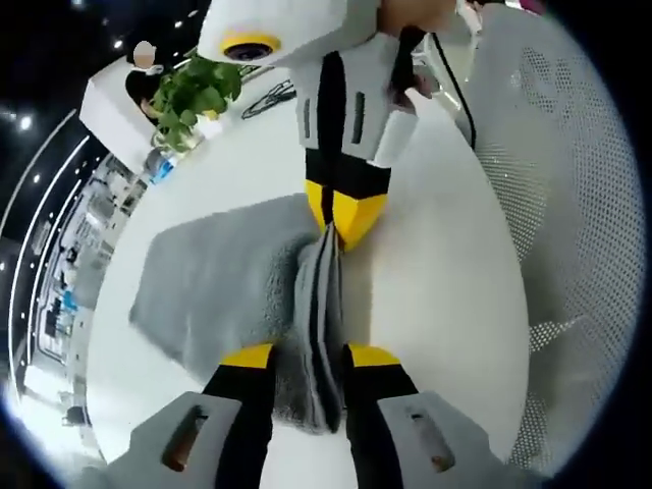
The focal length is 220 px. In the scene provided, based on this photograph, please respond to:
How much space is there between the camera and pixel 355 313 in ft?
0.438

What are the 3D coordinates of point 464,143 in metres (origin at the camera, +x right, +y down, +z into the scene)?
(0.147, -0.107, 0.164)

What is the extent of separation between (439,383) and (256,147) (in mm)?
398

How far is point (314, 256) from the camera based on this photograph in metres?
0.145

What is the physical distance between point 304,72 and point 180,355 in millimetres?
261

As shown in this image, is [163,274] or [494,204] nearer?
[494,204]

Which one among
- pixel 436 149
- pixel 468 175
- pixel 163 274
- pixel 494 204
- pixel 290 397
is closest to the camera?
pixel 290 397

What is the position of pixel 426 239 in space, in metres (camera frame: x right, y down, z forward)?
(0.074, -0.006, 0.137)

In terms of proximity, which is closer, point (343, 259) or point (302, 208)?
point (343, 259)

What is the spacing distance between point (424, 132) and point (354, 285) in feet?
0.602

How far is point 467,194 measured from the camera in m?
0.139

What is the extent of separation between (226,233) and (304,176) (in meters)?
0.103

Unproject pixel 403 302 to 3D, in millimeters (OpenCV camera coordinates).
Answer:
(52, 33, 124)

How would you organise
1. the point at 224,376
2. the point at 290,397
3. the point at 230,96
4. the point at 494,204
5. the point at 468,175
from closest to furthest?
the point at 224,376, the point at 290,397, the point at 494,204, the point at 468,175, the point at 230,96

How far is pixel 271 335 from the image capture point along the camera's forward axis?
0.442 ft

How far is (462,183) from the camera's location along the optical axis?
0.145m

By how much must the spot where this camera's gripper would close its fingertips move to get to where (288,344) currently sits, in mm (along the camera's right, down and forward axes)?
(-17, 11, 3)

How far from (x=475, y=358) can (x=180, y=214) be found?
1.489ft

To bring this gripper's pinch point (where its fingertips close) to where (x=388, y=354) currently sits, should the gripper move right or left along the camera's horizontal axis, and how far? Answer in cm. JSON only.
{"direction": "right", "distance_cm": 3.5}

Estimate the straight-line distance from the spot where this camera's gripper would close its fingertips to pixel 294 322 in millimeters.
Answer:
19

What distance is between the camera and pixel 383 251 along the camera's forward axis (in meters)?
0.147

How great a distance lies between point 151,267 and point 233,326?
0.231 m

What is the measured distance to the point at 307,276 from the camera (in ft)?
0.461

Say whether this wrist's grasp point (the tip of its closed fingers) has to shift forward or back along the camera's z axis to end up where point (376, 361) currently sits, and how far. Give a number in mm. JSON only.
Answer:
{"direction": "back", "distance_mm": 40}

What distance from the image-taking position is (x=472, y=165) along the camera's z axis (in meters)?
0.149

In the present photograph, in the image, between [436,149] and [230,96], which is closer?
[436,149]

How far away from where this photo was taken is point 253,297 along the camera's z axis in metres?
0.155
